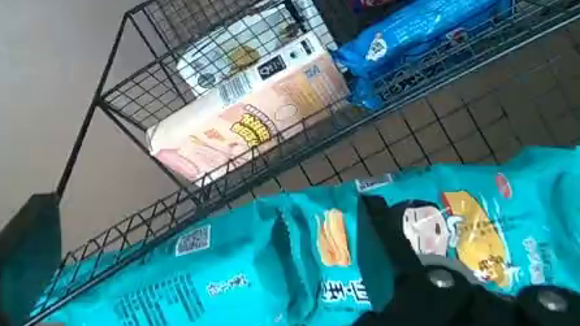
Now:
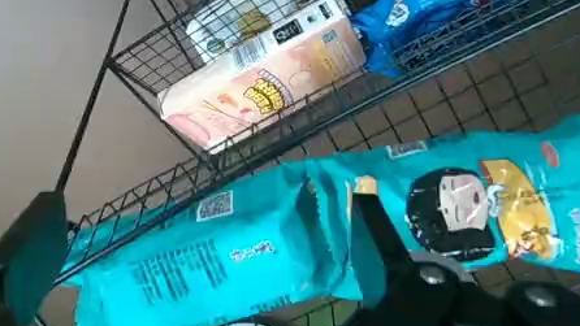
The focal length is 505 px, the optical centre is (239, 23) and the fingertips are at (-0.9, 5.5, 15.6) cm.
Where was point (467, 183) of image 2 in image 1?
[429, 215]
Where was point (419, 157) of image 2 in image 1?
[384, 190]
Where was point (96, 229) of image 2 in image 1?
[80, 265]
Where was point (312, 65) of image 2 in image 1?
[297, 99]
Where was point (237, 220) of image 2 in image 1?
[212, 254]
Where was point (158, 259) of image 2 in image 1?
[137, 293]
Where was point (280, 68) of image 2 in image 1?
[265, 102]
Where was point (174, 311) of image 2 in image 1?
out of view
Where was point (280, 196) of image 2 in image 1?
[254, 230]
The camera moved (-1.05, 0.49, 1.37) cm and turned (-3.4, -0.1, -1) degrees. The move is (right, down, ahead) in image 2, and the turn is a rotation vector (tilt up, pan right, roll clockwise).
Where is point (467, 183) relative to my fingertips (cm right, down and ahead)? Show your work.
Match in image 1: (429, 215)
Lens distortion: small
Without the rotation = (429, 215) rotated by (3.4, 0.1, 1) degrees = (423, 185)
Shift in x = 423 - 467 = -44 px
Pixels from centre = 423 - 239 = 184 px
Depth = (focal length * move right - pixels from centre * move ahead) / shift = (505 * (-1.05) - 184 * 1.37) / (-44) = (-530.25 - 252.08) / (-44) = -782.33 / (-44) = 17.8 cm
Right of the camera = (x - centre x) * depth / focal length = (467 - 239) * 17.8 / 505 = 8.0 cm
Down from the camera = (y - centre y) * depth / focal length = (183 - 23) * 17.8 / 505 = 5.6 cm
Offset = (right, down, depth) - fingertips = (8.0, 5.6, 17.8) - (-0.9, 5.5, 15.6) = (8.9, 0.1, 2.2) cm
Would the fingertips close on that exact spot? no
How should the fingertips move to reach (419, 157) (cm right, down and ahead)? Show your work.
Match in image 1: (384, 190)
Lens distortion: small
Without the rotation = (384, 190) rotated by (3.4, 0.1, 1) degrees = (380, 160)
Shift in x = 380 - 419 = -39 px
Pixels from centre = 380 - 239 = 141 px
Depth = (focal length * move right - pixels from centre * move ahead) / shift = (505 * (-1.05) - 141 * 1.37) / (-39) = (-530.25 - 193.17) / (-39) = -723.42 / (-39) = 18.5 cm
Right of the camera = (x - centre x) * depth / focal length = (419 - 239) * 18.5 / 505 = 6.6 cm
Down from the camera = (y - centre y) * depth / focal length = (157 - 23) * 18.5 / 505 = 4.9 cm
Offset = (right, down, depth) - fingertips = (6.6, 4.9, 18.5) - (-0.9, 5.5, 15.6) = (7.5, -0.6, 2.9) cm
Would the fingertips close on that exact spot? no
